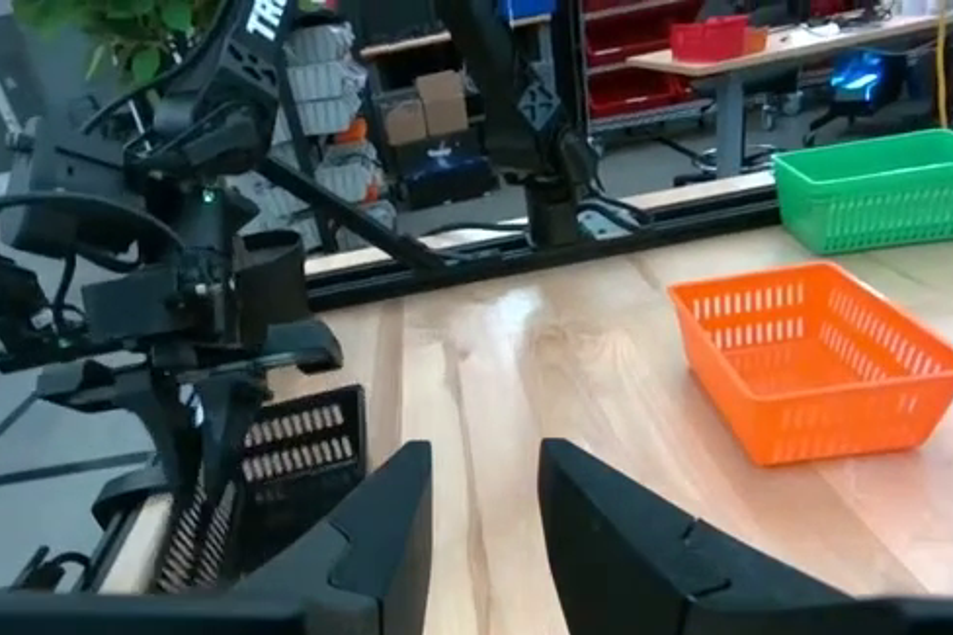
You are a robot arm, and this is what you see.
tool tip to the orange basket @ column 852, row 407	29.5 cm
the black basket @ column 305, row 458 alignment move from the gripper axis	8.8 cm to the left, 15.4 cm down
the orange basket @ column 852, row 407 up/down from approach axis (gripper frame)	8.0 cm down
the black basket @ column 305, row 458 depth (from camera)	41.9 cm
